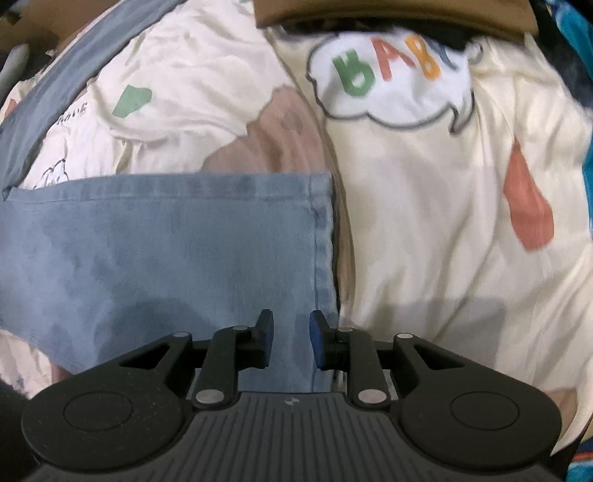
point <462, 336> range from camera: 6.6 inches
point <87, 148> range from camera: 10.3 inches
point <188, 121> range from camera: 8.7 inches
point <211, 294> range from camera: 8.3 inches
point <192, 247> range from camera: 8.5 inches
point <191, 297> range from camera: 8.4 inches
